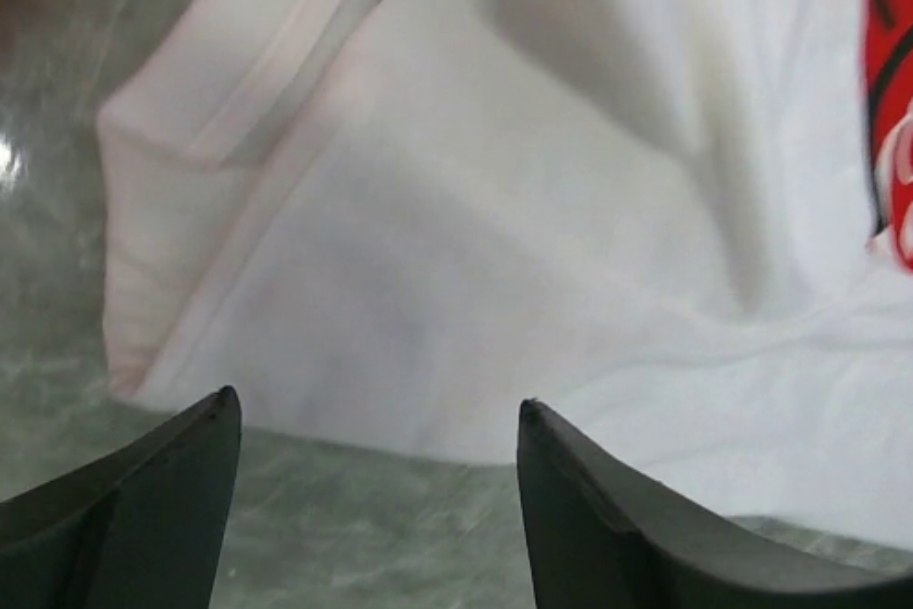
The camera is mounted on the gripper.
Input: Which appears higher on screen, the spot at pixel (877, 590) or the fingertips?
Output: The fingertips
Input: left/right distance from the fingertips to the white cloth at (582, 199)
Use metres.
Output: Right by 0.061 metres
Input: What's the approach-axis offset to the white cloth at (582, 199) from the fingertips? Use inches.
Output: 3.8 inches
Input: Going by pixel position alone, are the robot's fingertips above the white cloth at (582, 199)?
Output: No
